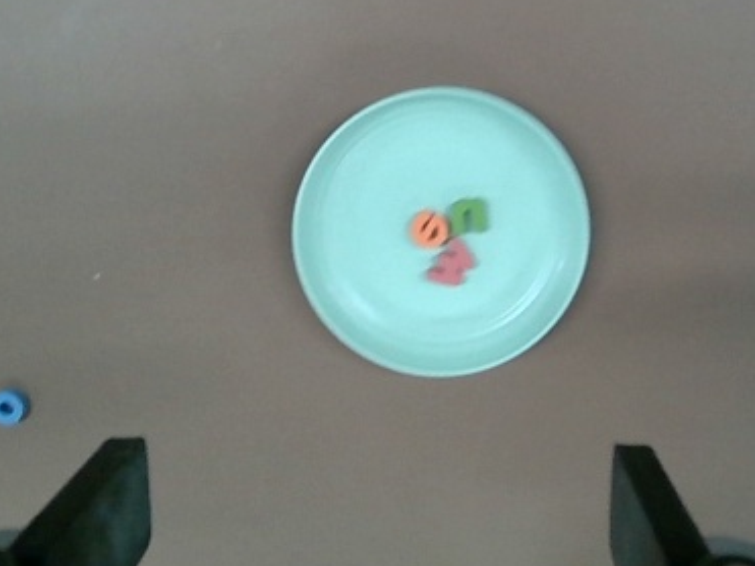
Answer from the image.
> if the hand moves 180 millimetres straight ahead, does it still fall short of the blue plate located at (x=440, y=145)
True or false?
true
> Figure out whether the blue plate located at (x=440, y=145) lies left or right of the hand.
Compared with the jaws, the blue plate located at (x=440, y=145) is off to the right.
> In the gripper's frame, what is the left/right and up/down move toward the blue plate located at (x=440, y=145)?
To line the gripper up with the blue plate located at (x=440, y=145) in its own frame, it should move 16 millimetres right and 35 millimetres up.
